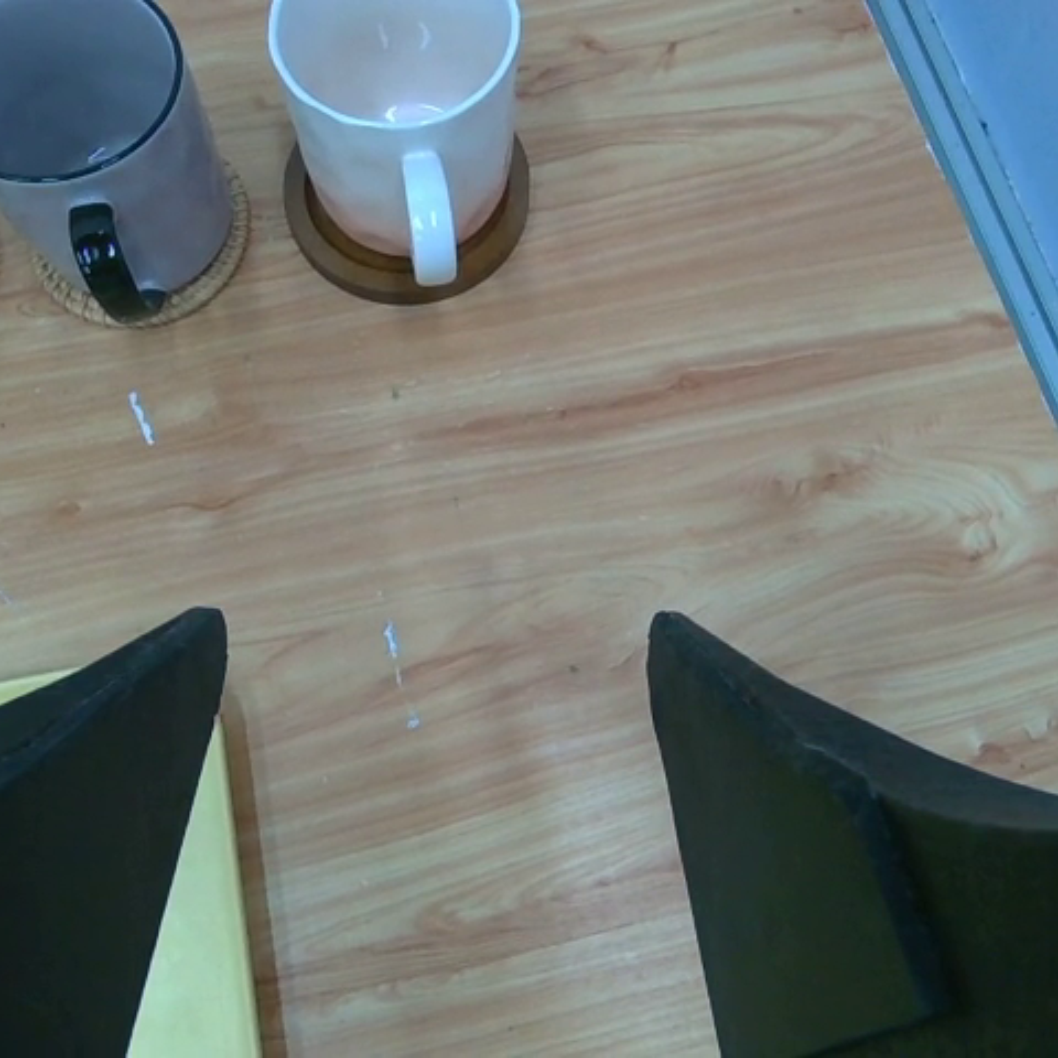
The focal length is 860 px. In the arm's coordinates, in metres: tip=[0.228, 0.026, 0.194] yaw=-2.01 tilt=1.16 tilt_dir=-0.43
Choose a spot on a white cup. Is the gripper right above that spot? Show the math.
White cup: pixel (400, 87)
Spot straight below the gripper: (453, 716)
Offset right in the image ≈ -0.023 m
Offset up in the image ≈ 0.241 m
Image right, in the arm's axes = (cos(yaw), sin(yaw)) = (cos(-2.01), sin(-2.01)) = (-0.425, -0.905)
Image up, in the arm's axes = (-sin(yaw), cos(yaw)) = (0.905, -0.425)
Move = offset right × image right + offset up × image up = -0.023 × (-0.425, -0.905) + 0.241 × (0.905, -0.425) = (0.228, -0.082) m
Goal = tip + move = (0.228, 0.026) + (0.228, -0.082) = (0.456, -0.056) m
Distance to move = √(0.228² + (-0.082)²) = 0.242 m
Lined up (within 0.02 m)? 0.242 ≥ 0.02, so no
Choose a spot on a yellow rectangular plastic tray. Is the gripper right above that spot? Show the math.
Yellow rectangular plastic tray: pixel (199, 997)
Spot straight below the gripper: (453, 716)
Offset right in the image ≈ -0.087 m
Offset up in the image ≈ -0.097 m
Image right, in the arm's axes = (cos(yaw), sin(yaw)) = (cos(-2.01), sin(-2.01)) = (-0.425, -0.905)
Image up, in the arm's axes = (-sin(yaw), cos(yaw)) = (0.905, -0.425)
Move = offset right × image right + offset up × image up = -0.087 × (-0.425, -0.905) + (-0.097) × (0.905, -0.425) = (-0.051, 0.120) m
Goal = tip + move = (0.228, 0.026) + (-0.051, 0.120) = (0.177, 0.146) m
Distance to move = √((-0.051)² + 0.120²) = 0.130 m
Lined up (within 0.02 m)? 0.130 ≥ 0.02, so no
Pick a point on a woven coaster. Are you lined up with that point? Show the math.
Woven coaster: pixel (208, 285)
Spot straight below the gripper: (453, 716)
Offset right in the image ≈ -0.108 m
Offset up in the image ≈ 0.181 m
Image right, in the arm's axes = (cos(yaw), sin(yaw)) = (cos(-2.01), sin(-2.01)) = (-0.425, -0.905)
Image up, in the arm's axes = (-sin(yaw), cos(yaw)) = (0.905, -0.425)
Move = offset right × image right + offset up × image up = -0.108 × (-0.425, -0.905) + 0.181 × (0.905, -0.425) = (0.210, 0.021) m
Goal = tip + move = (0.228, 0.026) + (0.210, 0.021) = (0.438, 0.047) m
Distance to move = √(0.210² + 0.021²) = 0.211 m
Lined up (within 0.02 m)? 0.211 ≥ 0.02, so no
